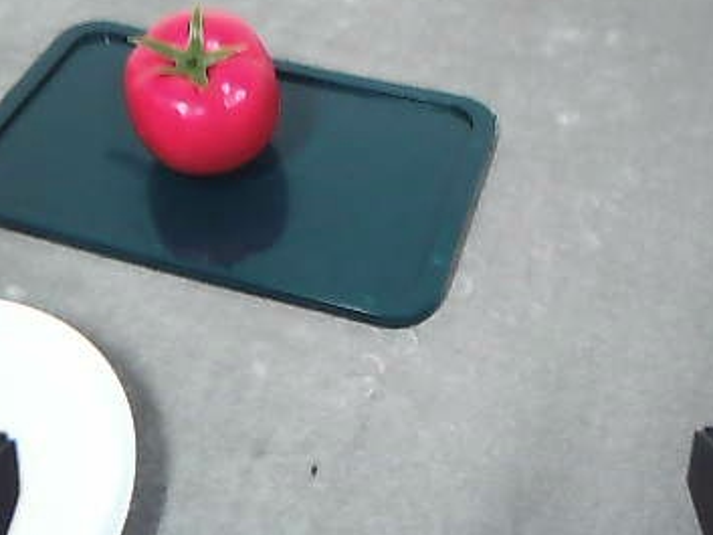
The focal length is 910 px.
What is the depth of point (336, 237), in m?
0.446
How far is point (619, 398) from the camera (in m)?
0.393
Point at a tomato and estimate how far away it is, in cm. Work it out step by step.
Location: (200, 83)
Edge pixels: (175, 13), (228, 170)
Size in the image = sqrt((228 - 175)^2 + (170 - 13)^2) = 166 px
Real size: about 8.5 cm
Depth = focal length * real size / size in the image = 910 * 8.5 / 166 = 46.6 cm
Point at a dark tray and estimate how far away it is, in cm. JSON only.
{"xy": [344, 223], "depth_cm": 45.2}
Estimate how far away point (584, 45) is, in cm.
55.6
